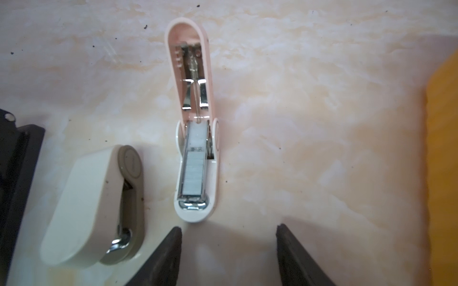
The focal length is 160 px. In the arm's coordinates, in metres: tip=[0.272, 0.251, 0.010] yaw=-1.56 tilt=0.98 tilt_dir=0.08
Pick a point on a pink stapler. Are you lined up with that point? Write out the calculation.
Pink stapler: at (193, 119)
Going straight down, the gripper lands at: (227, 234)
Error right in the picture ~ -0.021 m
Error up in the picture ~ 0.068 m
Picture right, in the arm's axes = (cos(yaw), sin(yaw)) = (cos(-1.56), sin(-1.56)) = (0.011, -1.000)
Picture up, in the arm's axes = (-sin(yaw), cos(yaw)) = (1.000, 0.011)
Move = error right * picture right + error up * picture up = -0.021 * (0.011, -1.000) + 0.068 * (1.000, 0.011) = (0.068, 0.022) m
New position = tip + move = (0.272, 0.251) + (0.068, 0.022) = (0.340, 0.273) m
Distance to move = sqrt(0.068**2 + 0.022**2) = 0.071 m
Lined up (within 0.02 m)? 0.071 >= 0.02, so no
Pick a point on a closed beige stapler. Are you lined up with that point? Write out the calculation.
Closed beige stapler: at (96, 212)
Going straight down, the gripper lands at: (227, 234)
Error right in the picture ~ -0.058 m
Error up in the picture ~ 0.009 m
Picture right, in the arm's axes = (cos(yaw), sin(yaw)) = (cos(-1.56), sin(-1.56)) = (0.011, -1.000)
Picture up, in the arm's axes = (-sin(yaw), cos(yaw)) = (1.000, 0.011)
Move = error right * picture right + error up * picture up = -0.058 * (0.011, -1.000) + 0.009 * (1.000, 0.011) = (0.008, 0.058) m
New position = tip + move = (0.272, 0.251) + (0.008, 0.058) = (0.280, 0.309) m
Distance to move = sqrt(0.008**2 + 0.058**2) = 0.059 m
Lined up (within 0.02 m)? 0.059 >= 0.02, so no
